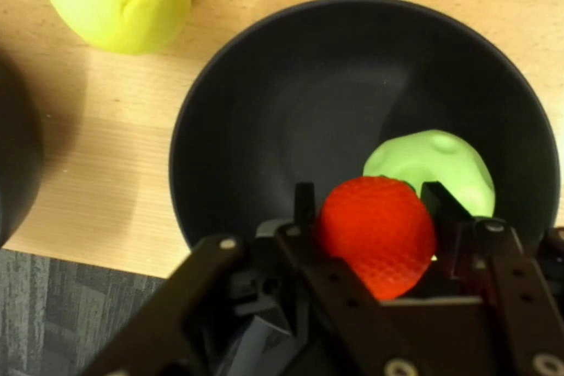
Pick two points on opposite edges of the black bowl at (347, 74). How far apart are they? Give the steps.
Physical size ≈ 14.7 cm
Edge pixels: (177, 123), (547, 120)
Size in pixels = √((547 − 177)² + (123 − 120)²) = 370 px
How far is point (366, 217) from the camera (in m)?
0.131
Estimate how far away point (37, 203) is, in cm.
29.7
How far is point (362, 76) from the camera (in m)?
0.209
